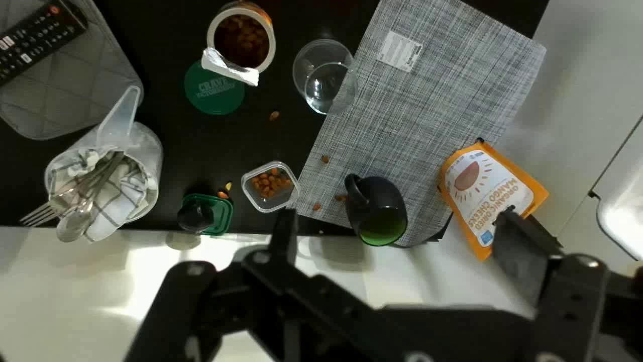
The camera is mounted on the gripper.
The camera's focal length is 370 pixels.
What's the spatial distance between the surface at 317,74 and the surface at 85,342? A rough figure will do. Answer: 51 cm
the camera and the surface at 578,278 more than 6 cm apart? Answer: yes
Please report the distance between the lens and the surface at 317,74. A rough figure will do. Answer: 54 cm
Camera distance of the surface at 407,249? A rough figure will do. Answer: 78 cm
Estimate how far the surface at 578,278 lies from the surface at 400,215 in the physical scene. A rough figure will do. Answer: 51 cm
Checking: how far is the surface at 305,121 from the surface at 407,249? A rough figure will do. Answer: 36 cm
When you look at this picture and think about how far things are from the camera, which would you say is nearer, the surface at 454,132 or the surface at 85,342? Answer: the surface at 85,342
